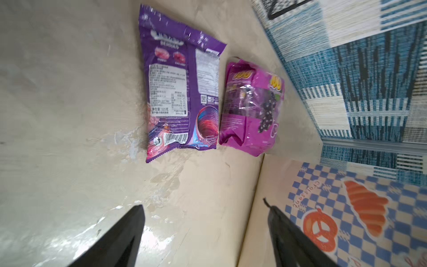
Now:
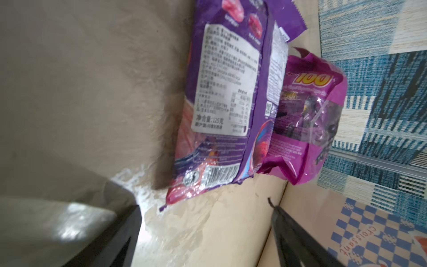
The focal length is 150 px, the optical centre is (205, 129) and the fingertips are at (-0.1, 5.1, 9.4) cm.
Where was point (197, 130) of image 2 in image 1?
[153, 115]
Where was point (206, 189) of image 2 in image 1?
[168, 145]
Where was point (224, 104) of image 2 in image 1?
[167, 100]
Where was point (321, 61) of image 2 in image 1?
[247, 63]
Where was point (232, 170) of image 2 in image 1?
[182, 136]
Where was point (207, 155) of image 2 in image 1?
[163, 128]
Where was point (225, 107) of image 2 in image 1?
[167, 102]
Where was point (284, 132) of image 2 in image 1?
[233, 111]
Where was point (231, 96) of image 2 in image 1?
[171, 95]
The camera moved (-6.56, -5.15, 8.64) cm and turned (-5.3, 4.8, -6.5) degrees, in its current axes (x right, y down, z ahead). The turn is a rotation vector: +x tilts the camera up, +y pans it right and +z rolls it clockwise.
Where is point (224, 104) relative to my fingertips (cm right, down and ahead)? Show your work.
Same point in image 1: (167, 100)
Lens distortion: small
With the camera's turn undone = (167, 100) rotated by (5.3, -4.8, 6.5) degrees = (157, 79)
Disparity in x = 157 - 224 = -67 px
Pixels from centre = 157 - 205 = -48 px
Depth = (focal length * move right - pixels from centre * move ahead) / disparity = (150 * (-6.56) - (-48) * 8.64) / (-67) = (-984 - (-414.72)) / (-67) = -569.28 / (-67) = 8.5 cm
Right of the camera = (x - centre x) * depth / focal length = (224 - 205) * 8.5 / 150 = 1.1 cm
Down from the camera = (y - centre y) * depth / focal length = (104 - 129) * 8.5 / 150 = -1.4 cm
Offset = (right, down, depth) - fingertips = (1.1, -1.4, 8.5) - (-0.1, 5.1, 9.4) = (1.2, -6.5, -0.9) cm
Between the fingers? no
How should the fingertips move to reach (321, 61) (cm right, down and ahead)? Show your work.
Same point in image 1: (247, 63)
Lens distortion: small
With the camera's turn undone = (247, 63) rotated by (5.3, -4.8, 6.5) degrees = (243, 52)
Disparity in x = 243 - 321 = -78 px
Pixels from centre = 243 - 205 = 38 px
Depth = (focal length * move right - pixels from centre * move ahead) / disparity = (150 * (-6.56) - 38 * 8.64) / (-78) = (-984 - 328.32) / (-78) = -1312.32 / (-78) = 16.8 cm
Right of the camera ~ 13.2 cm
Down from the camera ~ -7.2 cm
Offset = (right, down, depth) - fingertips = (13.2, -7.2, 16.8) - (-0.1, 5.1, 9.4) = (13.3, -12.3, 7.4) cm
Between the fingers? no
